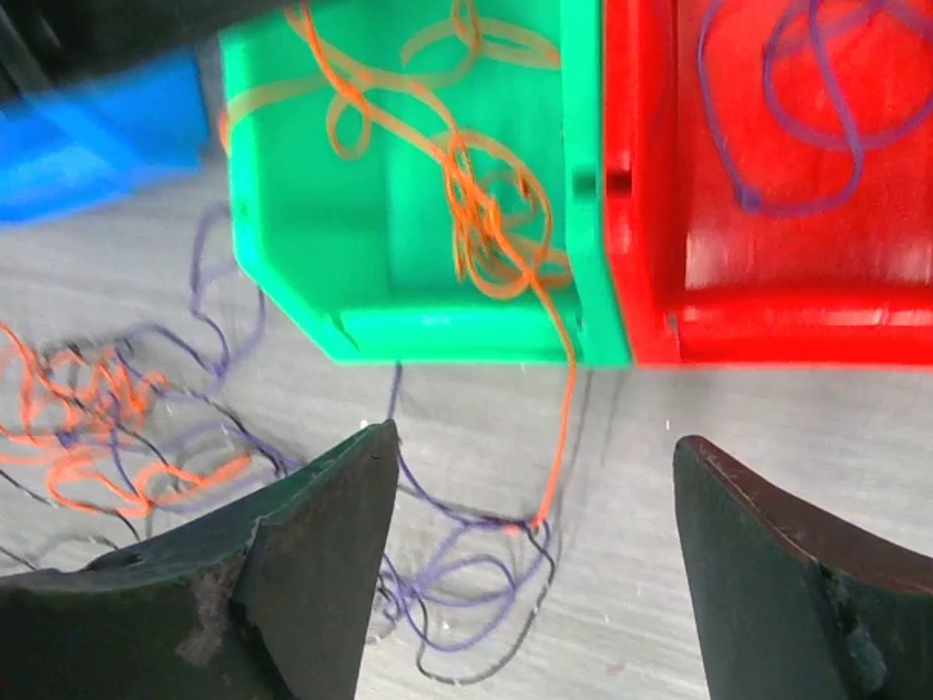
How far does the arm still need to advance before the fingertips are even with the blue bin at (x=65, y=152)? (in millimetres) Approximately 147 mm
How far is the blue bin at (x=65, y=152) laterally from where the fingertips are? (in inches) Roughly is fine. 7 in left
